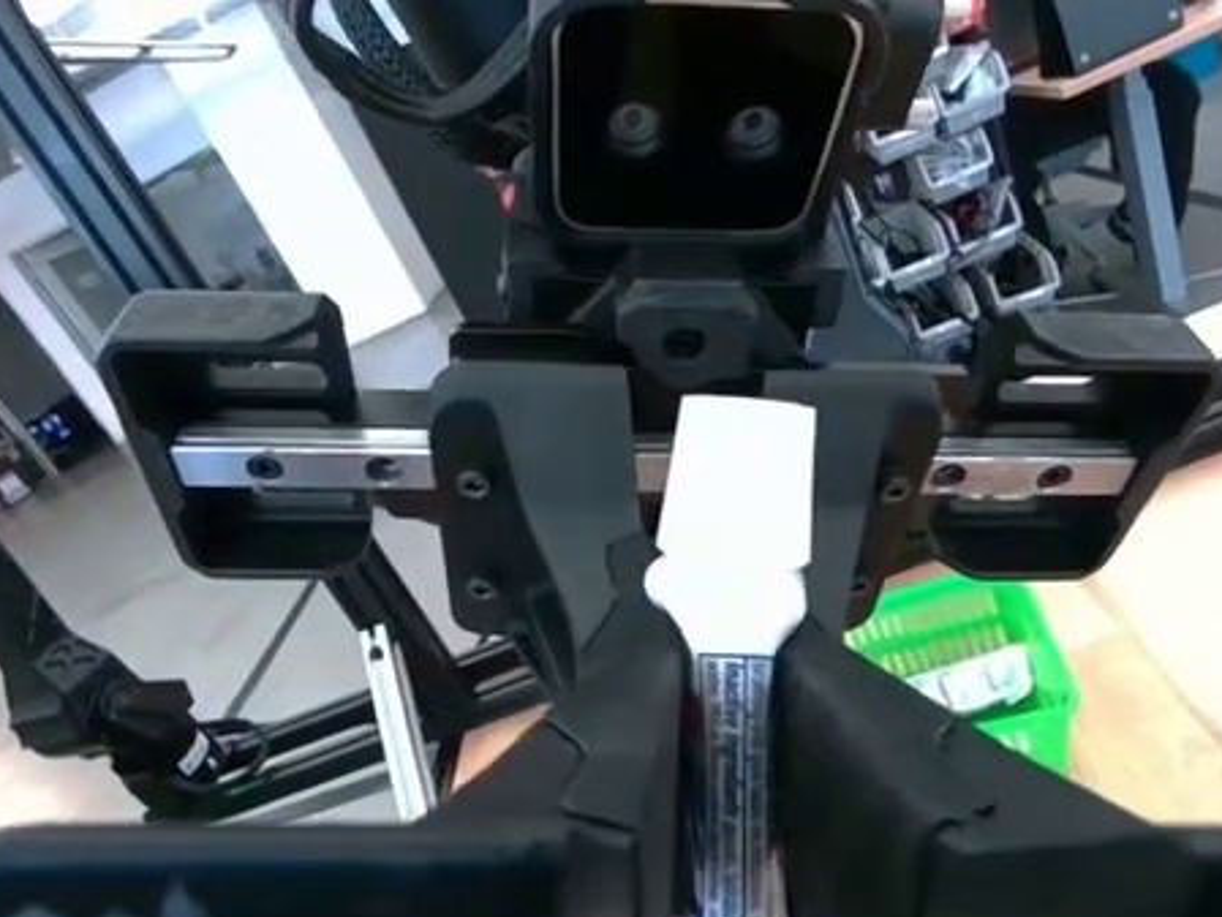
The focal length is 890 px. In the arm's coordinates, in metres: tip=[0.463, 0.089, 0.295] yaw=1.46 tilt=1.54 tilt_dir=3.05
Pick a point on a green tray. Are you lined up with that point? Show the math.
Green tray: pixel (945, 621)
Going straight down, the gripper lands at: (713, 647)
Error right in the image ≈ 0.062 m
Error up in the image ≈ 0.320 m
Image right, in the arm's axes = (cos(yaw), sin(yaw)) = (cos(1.46), sin(1.46)) = (0.111, 0.994)
Image up, in the arm's axes = (-sin(yaw), cos(yaw)) = (-0.994, 0.111)
Move = error right * image right + error up * image up = 0.062 * (0.111, 0.994) + 0.320 * (-0.994, 0.111) = (-0.311, 0.097) m
Goal = tip + move = (0.463, 0.089) + (-0.311, 0.097) = (0.152, 0.186) m
Length of the move = sqrt((-0.311)^2 + 0.097^2) = 0.326 m
Lined up (within 0.02 m)? 0.326 >= 0.02, so no
